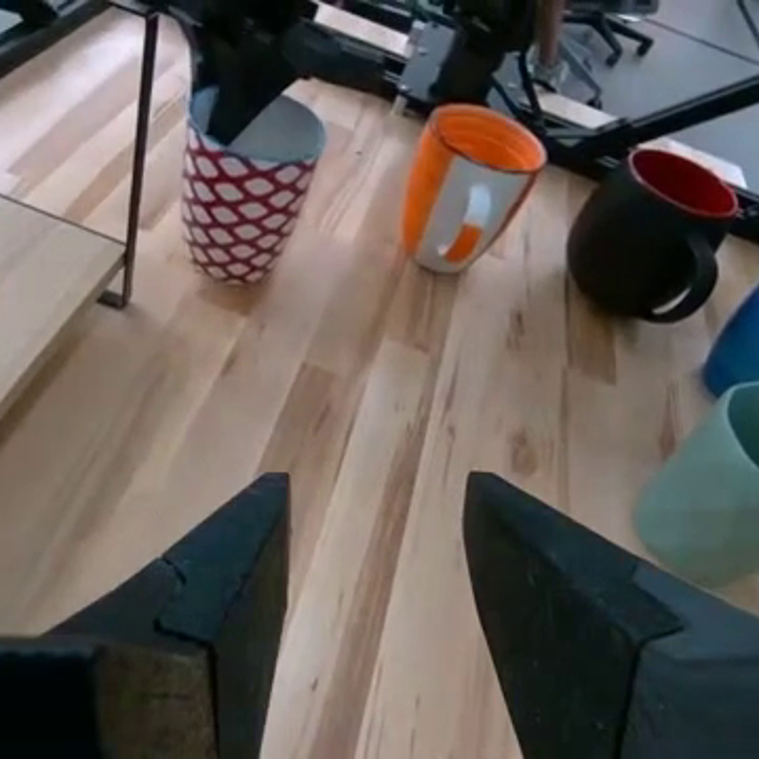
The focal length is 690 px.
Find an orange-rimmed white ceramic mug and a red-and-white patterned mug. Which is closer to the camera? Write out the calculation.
Orange-rimmed white ceramic mug: pixel (462, 188), depth ≈ 45.6 cm
Red-and-white patterned mug: pixel (247, 178), depth ≈ 39.2 cm
Depths: 39.2 < 45.6
Closer to the camera: red-and-white patterned mug
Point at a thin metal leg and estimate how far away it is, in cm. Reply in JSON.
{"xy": [131, 241], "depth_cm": 38.9}
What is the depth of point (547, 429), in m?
0.45
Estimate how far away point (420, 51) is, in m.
0.67
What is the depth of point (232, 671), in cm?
6.3
